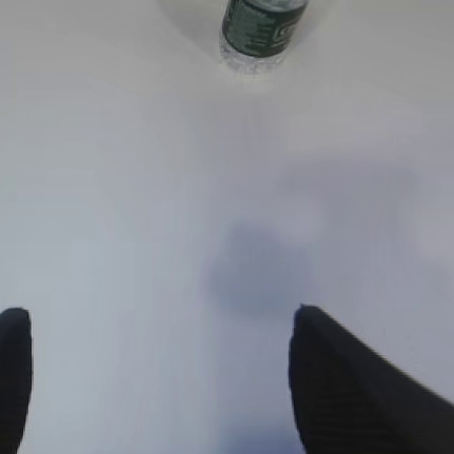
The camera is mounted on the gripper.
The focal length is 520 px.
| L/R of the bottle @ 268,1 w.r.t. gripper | Right |
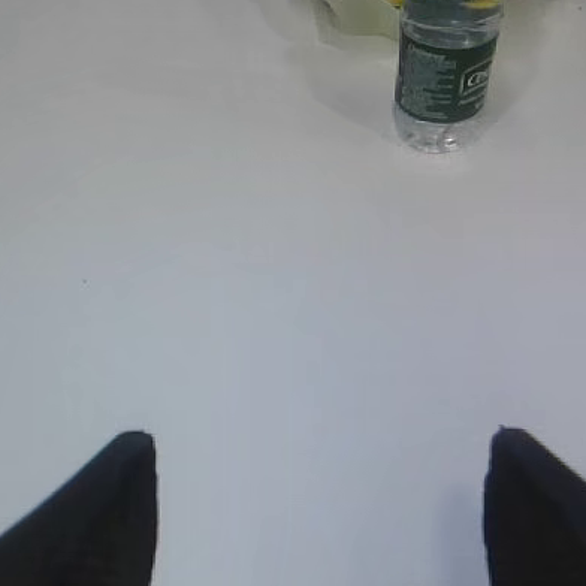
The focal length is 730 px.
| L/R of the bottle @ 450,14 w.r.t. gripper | Right |
